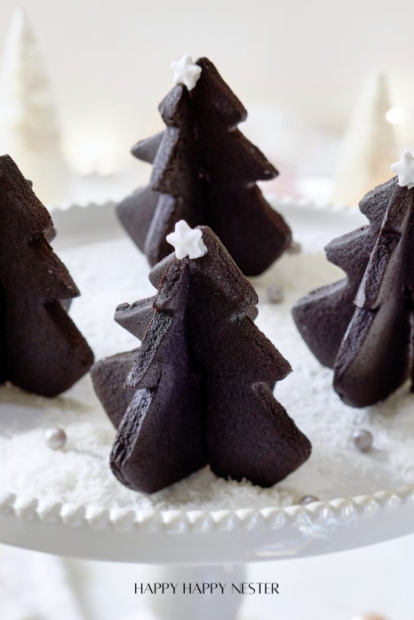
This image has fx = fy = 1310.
Q1. Is the spot at (402, 5) further back in the scene than the chocolate christmas tree cake located at (197, 378)?
A1. yep

Q2. What distance separates the spot at (374, 250) from the camera? (Unit: mm)
A2. 446 millimeters

Q3. is the camera less than 520 millimeters away from the white star sprinkle located at (186, 241)
A3. yep

Q4. Roughly how far is the blurred white bottle brush tree located at (367, 145) from the spot at (402, 5) in the actual scene? (Unit: mm)
A4. 182 millimeters

